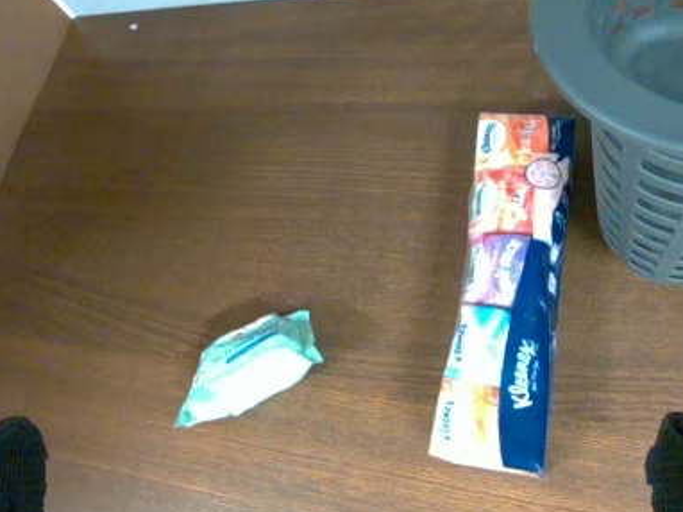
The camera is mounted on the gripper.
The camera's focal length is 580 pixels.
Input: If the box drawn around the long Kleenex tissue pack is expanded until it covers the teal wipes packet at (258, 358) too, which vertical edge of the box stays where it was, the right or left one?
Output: Right.
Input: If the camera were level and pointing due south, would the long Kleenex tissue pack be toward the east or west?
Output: West.
